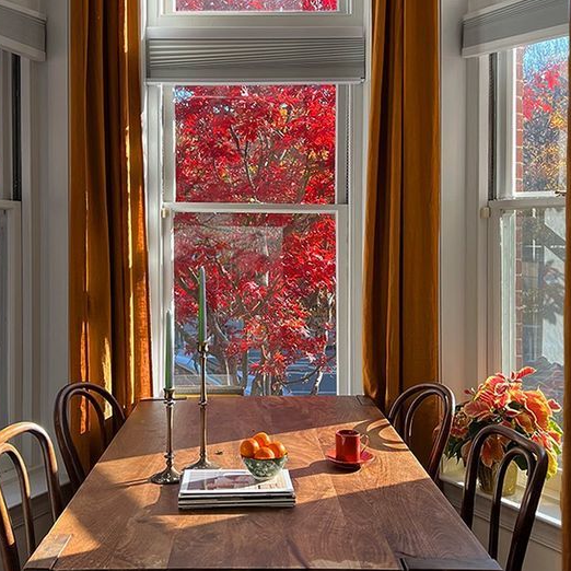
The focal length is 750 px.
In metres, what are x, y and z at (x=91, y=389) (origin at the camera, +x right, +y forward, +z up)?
(-0.67, 2.58, -0.36)

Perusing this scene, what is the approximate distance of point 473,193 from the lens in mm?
2900

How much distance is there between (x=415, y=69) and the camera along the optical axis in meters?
2.76

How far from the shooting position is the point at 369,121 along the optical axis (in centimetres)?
287

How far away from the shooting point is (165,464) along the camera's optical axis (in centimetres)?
203

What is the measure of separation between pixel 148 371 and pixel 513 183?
5.15 ft

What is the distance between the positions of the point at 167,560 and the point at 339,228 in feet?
6.38

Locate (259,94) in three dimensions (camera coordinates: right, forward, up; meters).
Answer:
(-0.11, 3.12, 0.80)

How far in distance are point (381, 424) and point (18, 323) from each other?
1430 mm

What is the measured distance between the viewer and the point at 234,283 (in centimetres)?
315

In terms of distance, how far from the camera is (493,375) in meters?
2.84

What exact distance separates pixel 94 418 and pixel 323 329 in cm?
100

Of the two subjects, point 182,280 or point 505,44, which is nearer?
point 505,44

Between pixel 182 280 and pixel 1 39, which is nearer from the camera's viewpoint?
pixel 1 39

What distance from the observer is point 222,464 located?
203cm

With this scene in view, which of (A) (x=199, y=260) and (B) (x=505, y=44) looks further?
(A) (x=199, y=260)

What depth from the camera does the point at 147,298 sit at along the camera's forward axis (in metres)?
2.92

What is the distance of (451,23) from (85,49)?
1372mm

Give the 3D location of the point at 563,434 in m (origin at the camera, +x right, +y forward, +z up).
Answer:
(0.79, 2.15, -0.42)

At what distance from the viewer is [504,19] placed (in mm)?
2662

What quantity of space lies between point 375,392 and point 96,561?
164 cm
